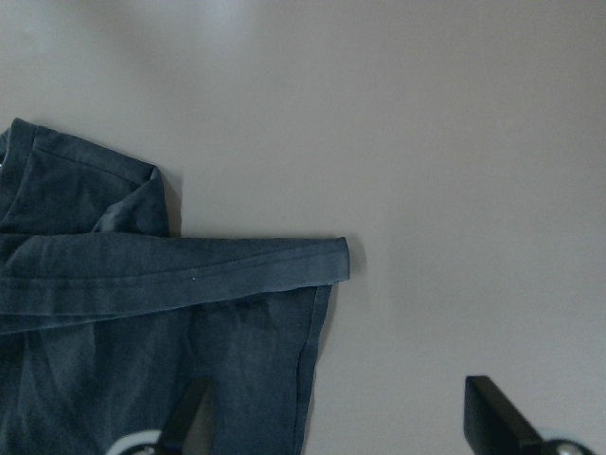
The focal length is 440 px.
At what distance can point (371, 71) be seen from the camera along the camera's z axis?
29.5 cm

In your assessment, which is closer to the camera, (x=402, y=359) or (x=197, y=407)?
(x=197, y=407)

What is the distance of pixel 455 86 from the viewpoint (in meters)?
0.287

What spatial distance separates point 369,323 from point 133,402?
0.146 meters

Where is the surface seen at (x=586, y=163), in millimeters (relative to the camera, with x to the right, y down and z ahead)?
(175, -39, 269)

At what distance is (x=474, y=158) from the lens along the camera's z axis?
0.907 feet

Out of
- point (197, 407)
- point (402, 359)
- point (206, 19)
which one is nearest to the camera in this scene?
point (197, 407)

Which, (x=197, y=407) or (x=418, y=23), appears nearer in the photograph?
(x=197, y=407)

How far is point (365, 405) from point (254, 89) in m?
0.215

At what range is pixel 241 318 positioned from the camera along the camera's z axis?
10.64 inches

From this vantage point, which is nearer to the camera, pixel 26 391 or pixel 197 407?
pixel 197 407

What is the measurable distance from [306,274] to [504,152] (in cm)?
14.6

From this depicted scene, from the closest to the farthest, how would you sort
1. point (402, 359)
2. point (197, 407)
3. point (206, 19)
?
point (197, 407)
point (402, 359)
point (206, 19)

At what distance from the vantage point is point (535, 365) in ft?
0.809

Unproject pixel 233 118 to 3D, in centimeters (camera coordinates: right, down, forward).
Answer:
(-4.6, -7.3, 29.8)

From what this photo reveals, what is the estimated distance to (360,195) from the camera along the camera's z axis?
0.274 meters

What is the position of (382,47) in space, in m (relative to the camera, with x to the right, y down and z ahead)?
(0.055, -0.121, 0.298)

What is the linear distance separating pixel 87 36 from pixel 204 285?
21.6 centimetres

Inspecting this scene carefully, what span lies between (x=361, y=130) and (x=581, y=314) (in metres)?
0.169

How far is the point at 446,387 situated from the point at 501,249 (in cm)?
8.7

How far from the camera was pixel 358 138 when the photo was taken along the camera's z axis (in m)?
0.285

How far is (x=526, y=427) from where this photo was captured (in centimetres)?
11.2

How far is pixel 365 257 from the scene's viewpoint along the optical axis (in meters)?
0.265
